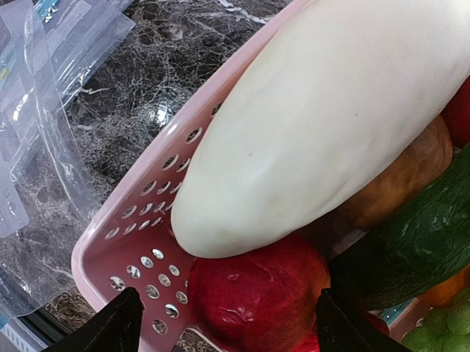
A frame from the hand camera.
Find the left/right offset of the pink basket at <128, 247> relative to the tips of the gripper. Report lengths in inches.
2.1 in to the left

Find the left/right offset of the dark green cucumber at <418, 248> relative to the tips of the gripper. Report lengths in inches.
2.9 in to the right

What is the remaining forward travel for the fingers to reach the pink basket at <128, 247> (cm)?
~3.4 cm

